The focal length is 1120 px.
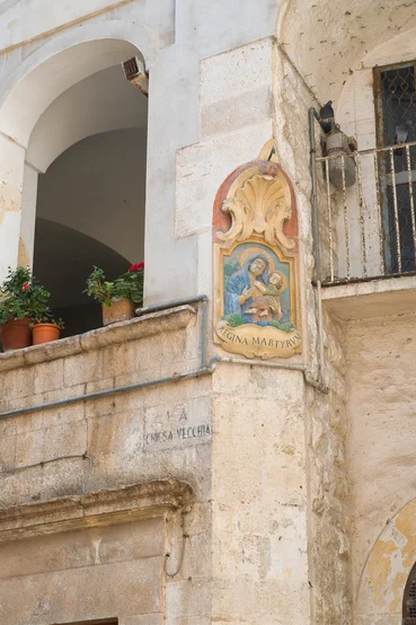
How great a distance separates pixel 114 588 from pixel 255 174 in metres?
2.97

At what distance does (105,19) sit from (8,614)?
15.6ft

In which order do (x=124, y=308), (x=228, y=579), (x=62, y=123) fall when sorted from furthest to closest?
(x=62, y=123) → (x=124, y=308) → (x=228, y=579)

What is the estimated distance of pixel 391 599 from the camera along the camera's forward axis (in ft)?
24.5

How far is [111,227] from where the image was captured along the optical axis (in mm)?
12547

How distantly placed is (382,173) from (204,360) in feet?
8.06

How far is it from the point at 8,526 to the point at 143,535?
1054 millimetres

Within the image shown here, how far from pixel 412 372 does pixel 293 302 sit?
1.08m

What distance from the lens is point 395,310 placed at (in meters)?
8.18

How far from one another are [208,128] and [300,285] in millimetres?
1416

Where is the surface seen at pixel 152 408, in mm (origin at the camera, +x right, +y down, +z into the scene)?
(-369, 644, 7482)

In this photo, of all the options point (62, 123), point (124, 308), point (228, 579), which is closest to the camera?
point (228, 579)

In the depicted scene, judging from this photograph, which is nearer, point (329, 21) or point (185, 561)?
point (185, 561)

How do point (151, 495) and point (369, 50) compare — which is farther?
point (369, 50)

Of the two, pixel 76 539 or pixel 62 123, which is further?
pixel 62 123

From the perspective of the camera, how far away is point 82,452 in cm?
768

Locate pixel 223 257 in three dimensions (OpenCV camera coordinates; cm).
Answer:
(11, -38, 776)

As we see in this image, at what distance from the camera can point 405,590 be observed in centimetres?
747

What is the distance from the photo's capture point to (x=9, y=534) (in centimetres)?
763

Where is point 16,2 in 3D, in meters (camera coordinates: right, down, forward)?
(-1.69, -2.73, 9.84)

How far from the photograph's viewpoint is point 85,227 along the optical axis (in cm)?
1256

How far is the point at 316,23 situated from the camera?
8686 mm

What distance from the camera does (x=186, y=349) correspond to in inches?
296
